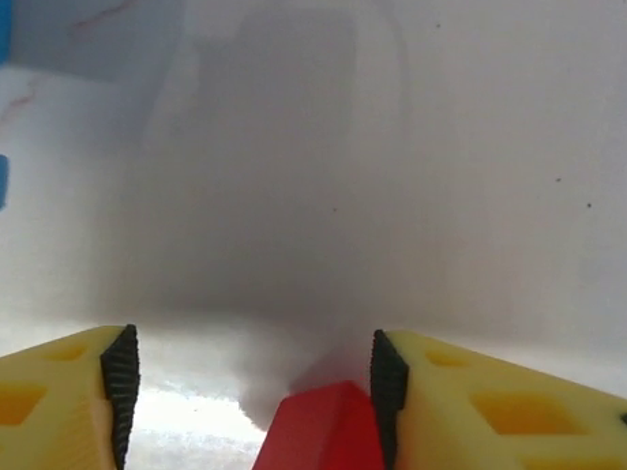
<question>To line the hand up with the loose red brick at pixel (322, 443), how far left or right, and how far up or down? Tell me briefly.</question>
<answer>The move is 0.011 metres right and 0.010 metres down.</answer>
